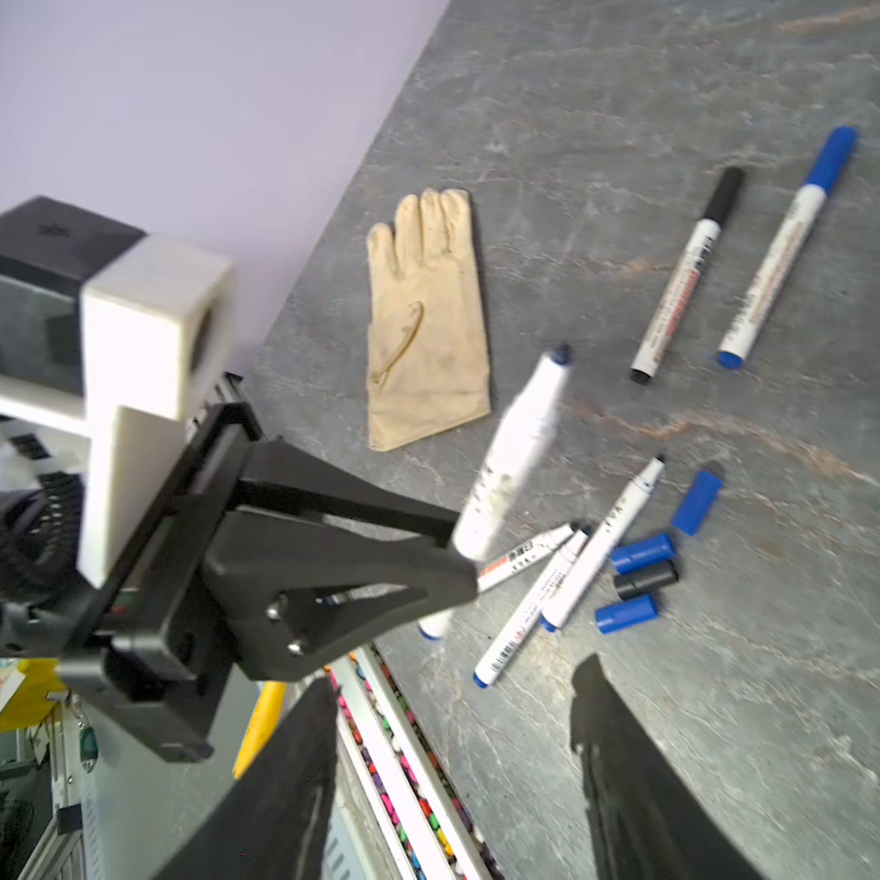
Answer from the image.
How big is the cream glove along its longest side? ~23.6 cm
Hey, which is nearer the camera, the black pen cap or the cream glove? the black pen cap
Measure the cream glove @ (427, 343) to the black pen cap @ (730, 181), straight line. ~25.3 cm
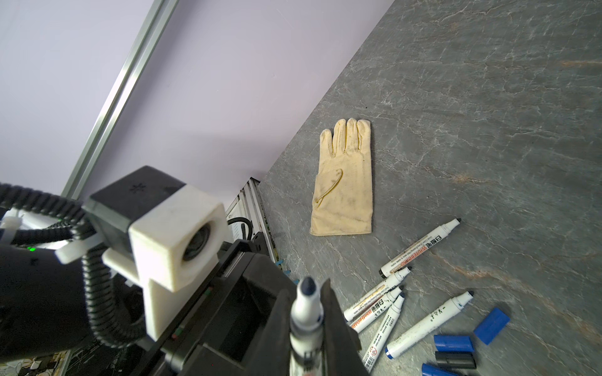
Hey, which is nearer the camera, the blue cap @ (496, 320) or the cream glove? the blue cap
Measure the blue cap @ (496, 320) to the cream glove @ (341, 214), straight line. ~23.0 cm
